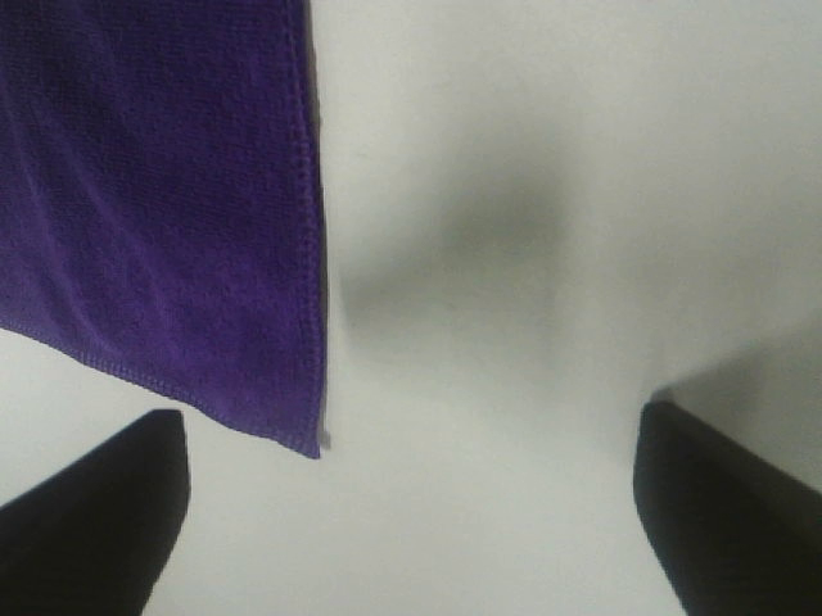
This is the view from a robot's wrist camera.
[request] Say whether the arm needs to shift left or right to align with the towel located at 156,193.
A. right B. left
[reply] B
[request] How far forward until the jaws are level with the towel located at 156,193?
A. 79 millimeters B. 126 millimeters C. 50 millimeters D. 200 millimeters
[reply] C
